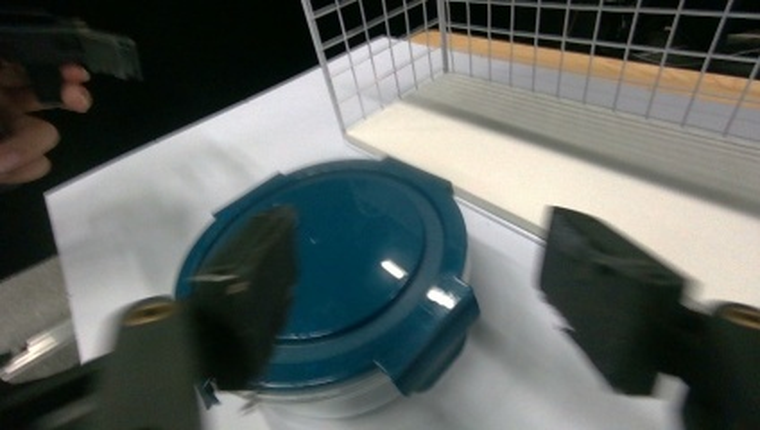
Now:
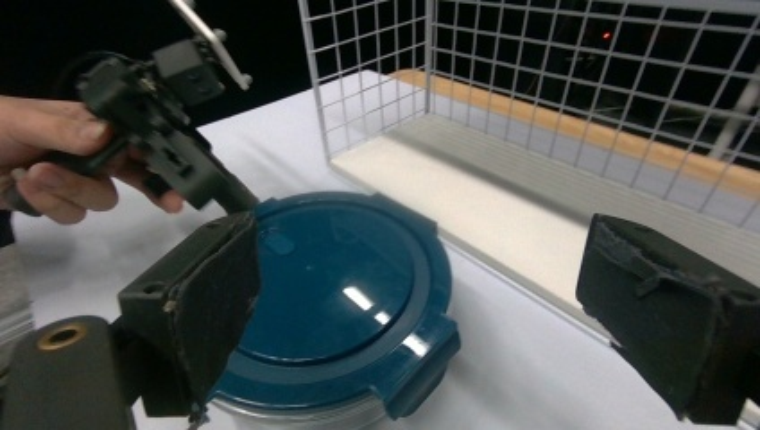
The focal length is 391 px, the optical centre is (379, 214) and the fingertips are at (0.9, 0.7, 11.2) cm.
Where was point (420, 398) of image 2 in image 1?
[438, 369]
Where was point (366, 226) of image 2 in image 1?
[376, 192]
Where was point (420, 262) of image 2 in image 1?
[432, 223]
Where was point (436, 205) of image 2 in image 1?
[457, 166]
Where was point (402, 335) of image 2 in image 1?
[413, 303]
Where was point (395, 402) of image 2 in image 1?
[407, 376]
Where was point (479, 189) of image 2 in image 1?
[504, 145]
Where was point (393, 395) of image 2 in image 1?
[401, 370]
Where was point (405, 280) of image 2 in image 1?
[416, 244]
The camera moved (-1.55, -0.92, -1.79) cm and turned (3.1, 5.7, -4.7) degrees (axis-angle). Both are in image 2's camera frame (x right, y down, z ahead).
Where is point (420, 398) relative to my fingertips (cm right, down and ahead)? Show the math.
Match in image 1: (438, 369)
Lens distortion: small
With the camera's turn undone = (438, 369) rotated by (-3.1, -5.7, 4.7) degrees = (386, 395)
Parallax in x = 386 - 420 = -34 px
Pixels from centre = 386 - 379 = 7 px
Depth = (focal length · move right - pixels from centre · move ahead) / parallax = (391 · (-1.55) - 7 · (-1.79)) / (-34) = (-606.05 - (-12.53)) / (-34) = -593.52 / (-34) = 17.5 cm
Right of the camera = (x - centre x) · depth / focal length = (420 - 379) · 17.5 / 391 = 1.8 cm
Down from the camera = (y - centre y) · depth / focal length = (398 - 214) · 17.5 / 391 = 8.2 cm
From the fingertips = (right, down, depth) - fingertips = (1.8, 8.2, 17.5) - (0.9, 0.7, 11.2) = (0.9, 7.5, 6.3) cm
Between the fingers? no
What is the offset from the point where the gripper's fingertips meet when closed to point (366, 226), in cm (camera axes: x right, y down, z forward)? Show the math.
Match in image 1: (376, 192)
Lens distortion: small
With the camera's turn undone = (376, 192) rotated by (-3.1, -5.7, 4.7) degrees = (338, 211)
Parallax in x = 338 - 366 = -28 px
Pixels from centre = 338 - 379 = -41 px
Depth = (focal length · move right - pixels from centre · move ahead) / parallax = (391 · (-1.55) - (-41) · (-1.79)) / (-28) = (-606.05 - 73.39) / (-28) = -679.44 / (-28) = 24.3 cm
Right of the camera = (x - centre x) · depth / focal length = (366 - 379) · 24.3 / 391 = -0.8 cm
Down from the camera = (y - centre y) · depth / focal length = (226 - 214) · 24.3 / 391 = 0.7 cm
From the fingertips = (right, down, depth) - fingertips = (-0.8, 0.7, 24.3) - (0.9, 0.7, 11.2) = (-1.7, 0.0, 13.1) cm
Between the fingers? no
